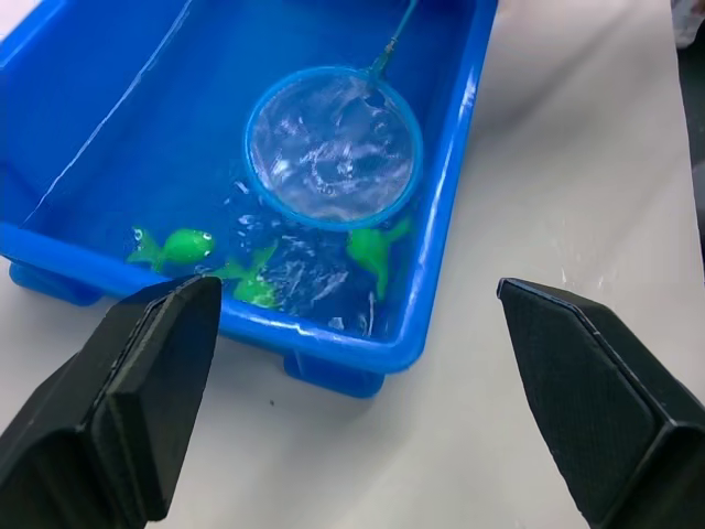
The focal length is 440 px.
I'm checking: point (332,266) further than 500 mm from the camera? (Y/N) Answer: N
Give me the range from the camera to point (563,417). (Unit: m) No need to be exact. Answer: 0.07 m
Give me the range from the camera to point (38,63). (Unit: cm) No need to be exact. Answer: 18 cm
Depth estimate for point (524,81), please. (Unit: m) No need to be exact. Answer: 0.29 m
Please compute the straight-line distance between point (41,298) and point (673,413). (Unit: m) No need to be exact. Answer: 0.23 m
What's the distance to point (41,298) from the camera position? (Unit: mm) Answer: 196 mm
